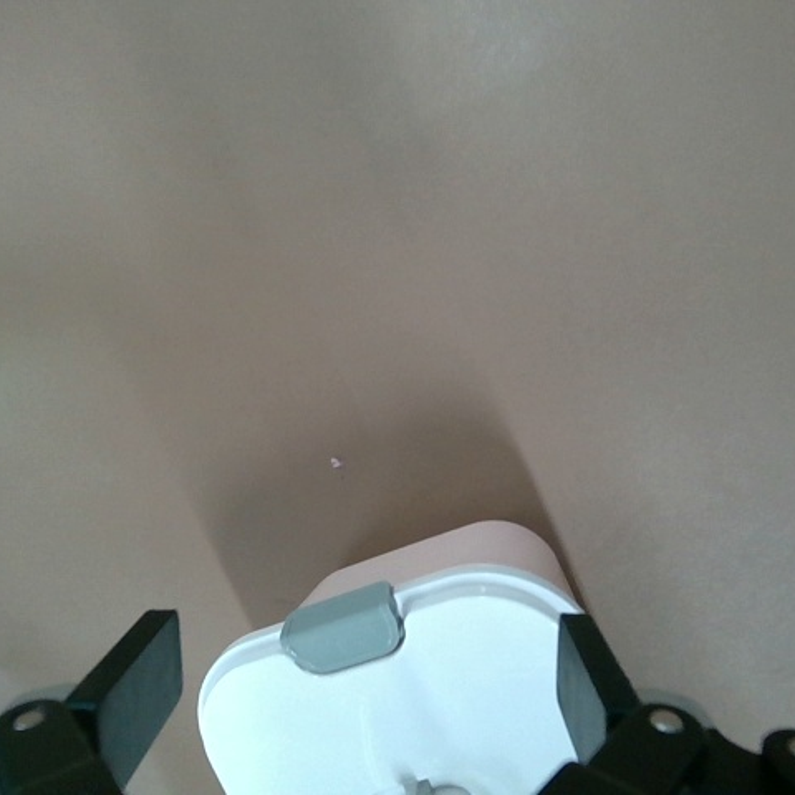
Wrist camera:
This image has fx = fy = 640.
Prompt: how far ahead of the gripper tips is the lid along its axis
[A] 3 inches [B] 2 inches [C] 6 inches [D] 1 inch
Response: [C]

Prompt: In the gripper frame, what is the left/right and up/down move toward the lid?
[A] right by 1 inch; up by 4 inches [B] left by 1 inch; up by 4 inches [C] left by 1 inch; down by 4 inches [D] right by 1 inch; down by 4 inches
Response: [D]

